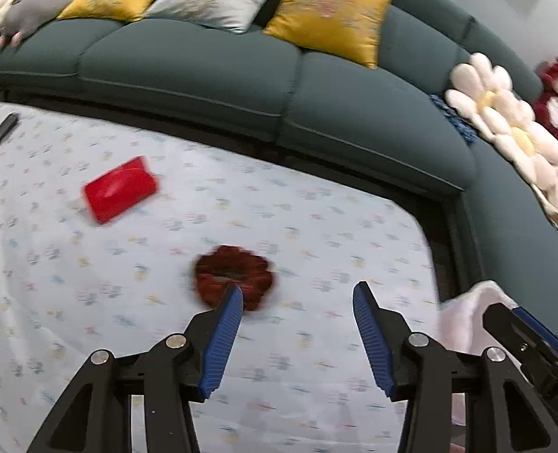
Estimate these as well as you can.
Operator: Report the depth value at pixel [473, 232]. I need it in millimeters. Tell me briefly.
Robot: Close to 710 mm.
Operator: Is a flat red packet in the frame? Reply YES or NO.
Robot: YES
Operator: Find the patterned tablecloth. Give the pixel, then the depth in millimeters.
Robot: [318, 239], 359 mm
Operator: Where along the depth axis is pixel [271, 370], counting from the camera? I need it in millimeters. Tell me briefly.
Robot: About 255 mm.
